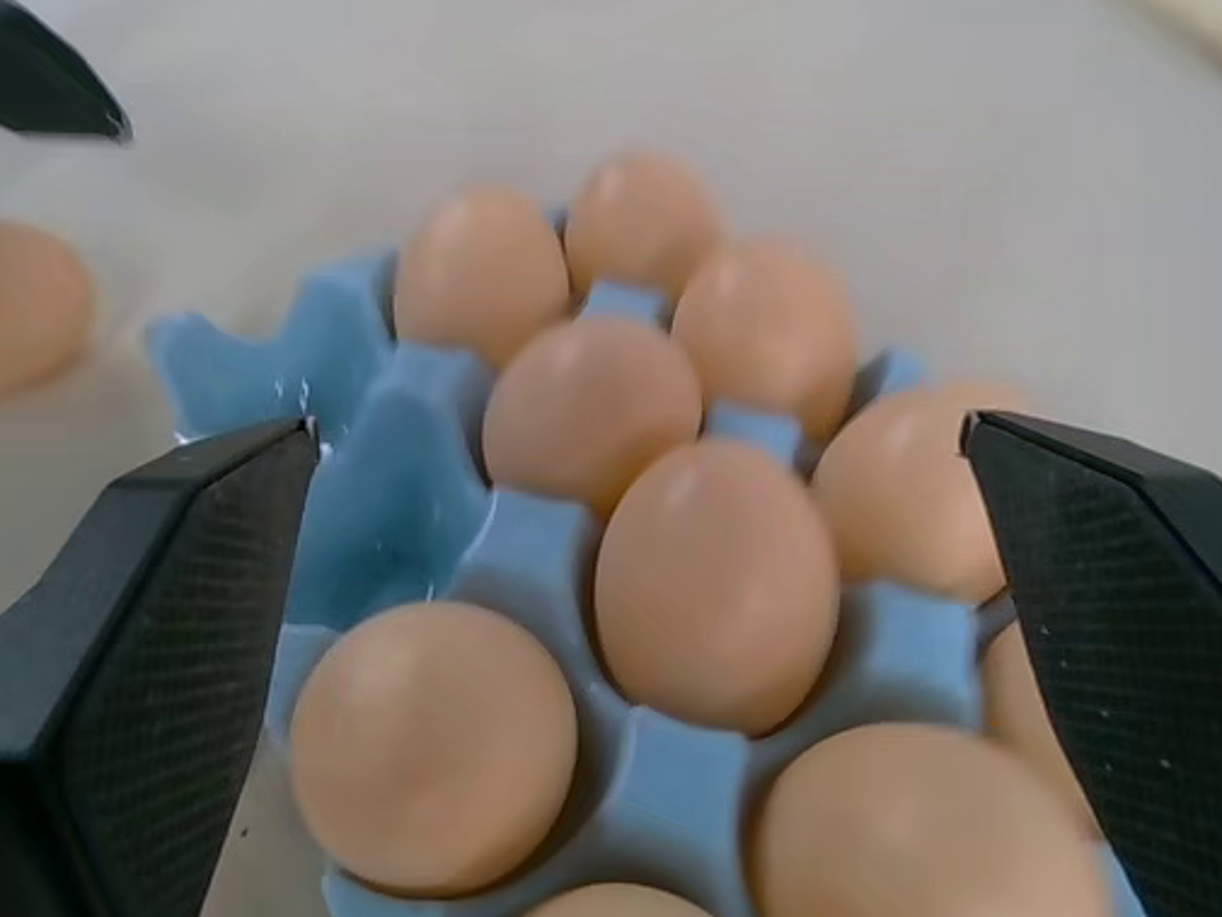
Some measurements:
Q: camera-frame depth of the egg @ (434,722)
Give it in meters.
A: I'd say 0.13 meters.
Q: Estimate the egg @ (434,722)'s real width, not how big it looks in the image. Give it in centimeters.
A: Somewhere near 4 centimeters.
